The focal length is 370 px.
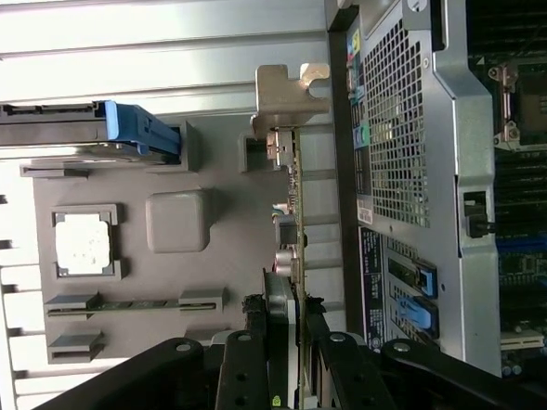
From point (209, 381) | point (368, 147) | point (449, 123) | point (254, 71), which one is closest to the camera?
point (209, 381)

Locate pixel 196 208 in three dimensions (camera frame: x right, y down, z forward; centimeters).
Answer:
(-3.7, 0.2, 17.3)

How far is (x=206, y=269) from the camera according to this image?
31.6cm

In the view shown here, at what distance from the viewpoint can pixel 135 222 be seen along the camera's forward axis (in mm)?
310

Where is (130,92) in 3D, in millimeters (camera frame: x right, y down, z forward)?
(-123, -97, 309)

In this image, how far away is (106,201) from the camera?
0.308m

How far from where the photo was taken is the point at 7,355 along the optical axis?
12.64 inches

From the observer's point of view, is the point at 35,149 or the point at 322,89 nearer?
the point at 35,149

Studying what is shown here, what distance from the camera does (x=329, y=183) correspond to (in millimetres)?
322

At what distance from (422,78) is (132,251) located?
25.7cm

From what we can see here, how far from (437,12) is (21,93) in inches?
12.72

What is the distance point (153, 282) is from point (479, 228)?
0.254 m

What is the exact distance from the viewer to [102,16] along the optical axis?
0.303 meters

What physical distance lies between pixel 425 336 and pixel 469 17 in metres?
0.253

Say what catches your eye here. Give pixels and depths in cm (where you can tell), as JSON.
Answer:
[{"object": "gpu", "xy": [293, 209]}, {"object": "grey tray", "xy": [208, 283], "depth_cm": 31.7}, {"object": "computer case", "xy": [404, 160], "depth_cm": 20.9}, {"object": "square chip", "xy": [84, 245], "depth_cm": 29.5}, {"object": "RAM stick", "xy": [134, 303], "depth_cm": 30.7}]

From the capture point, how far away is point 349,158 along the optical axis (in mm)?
304

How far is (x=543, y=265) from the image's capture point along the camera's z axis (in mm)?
316

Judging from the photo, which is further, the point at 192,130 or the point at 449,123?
the point at 192,130
